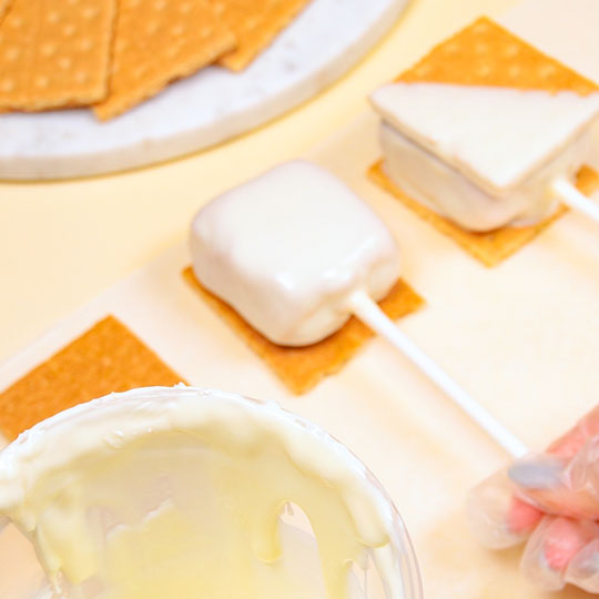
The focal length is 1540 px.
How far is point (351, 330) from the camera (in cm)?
52.9
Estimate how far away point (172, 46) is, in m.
0.594
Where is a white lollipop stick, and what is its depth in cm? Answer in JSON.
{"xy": [434, 372], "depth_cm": 49.9}
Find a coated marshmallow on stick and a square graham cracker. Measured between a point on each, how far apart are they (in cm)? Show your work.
Coated marshmallow on stick: at (311, 267), depth ~ 50.5 cm
Square graham cracker: at (317, 353), depth ~ 52.4 cm
Offset across the image ~ 2.9 cm
Depth offset = 52.4 - 50.5 = 1.9 cm
Straight-line distance = sqrt(offset across the image**2 + depth offset**2) = sqrt(2.9**2 + 1.9**2) = 3.5 cm
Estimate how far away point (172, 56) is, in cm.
59.1
